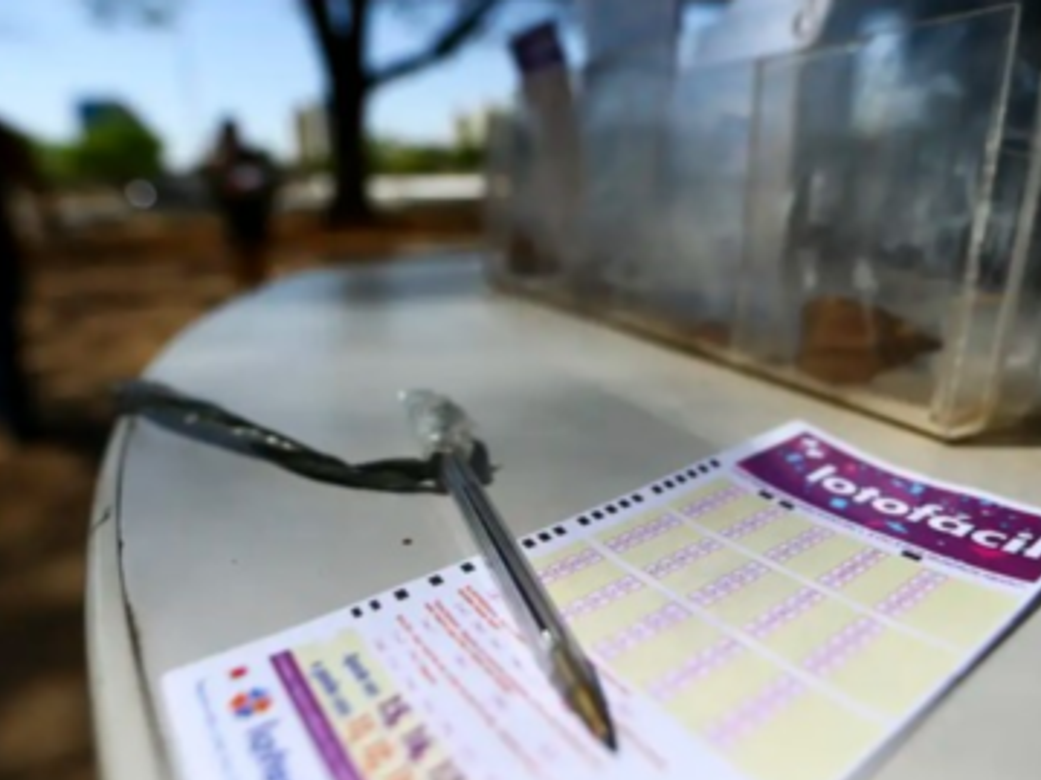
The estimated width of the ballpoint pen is 0.9 centimetres.
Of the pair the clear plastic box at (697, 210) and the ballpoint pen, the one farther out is the clear plastic box.
